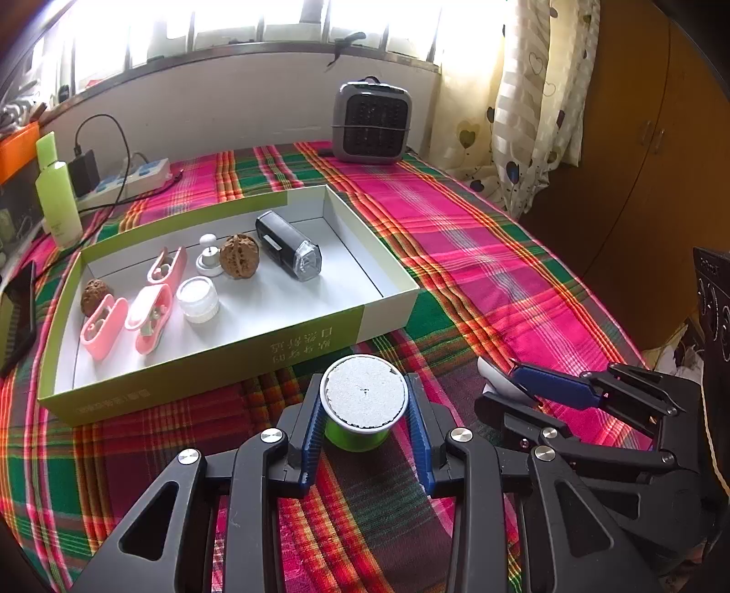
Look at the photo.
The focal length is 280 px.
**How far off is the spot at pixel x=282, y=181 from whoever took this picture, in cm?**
~32.3cm

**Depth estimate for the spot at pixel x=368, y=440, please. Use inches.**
~4.0in

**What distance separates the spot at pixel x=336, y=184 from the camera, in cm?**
~32.5cm

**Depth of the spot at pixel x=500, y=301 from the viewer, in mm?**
~214mm

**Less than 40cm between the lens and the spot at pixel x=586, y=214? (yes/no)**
no

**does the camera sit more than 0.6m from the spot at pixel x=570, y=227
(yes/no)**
yes

